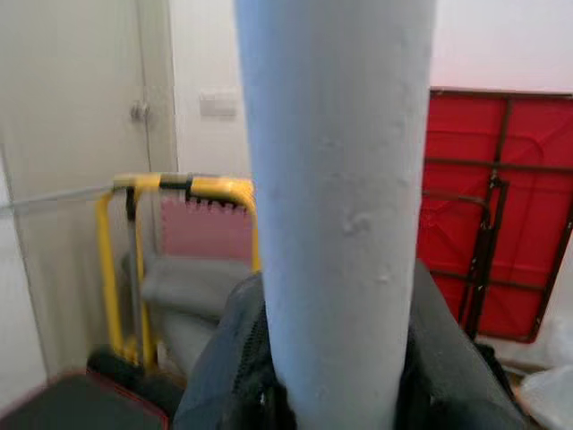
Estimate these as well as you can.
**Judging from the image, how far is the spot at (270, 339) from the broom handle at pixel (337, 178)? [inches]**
1.2 inches.

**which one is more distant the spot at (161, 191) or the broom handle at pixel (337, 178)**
The spot at (161, 191).

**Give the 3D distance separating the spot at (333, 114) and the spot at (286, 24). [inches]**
0.5 inches.

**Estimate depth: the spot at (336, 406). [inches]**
2.4 inches.

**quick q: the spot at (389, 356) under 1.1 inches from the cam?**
No.

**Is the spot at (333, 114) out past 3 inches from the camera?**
No.

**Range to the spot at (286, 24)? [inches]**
1.8 inches.

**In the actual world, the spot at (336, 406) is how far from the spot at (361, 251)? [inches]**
1.1 inches.

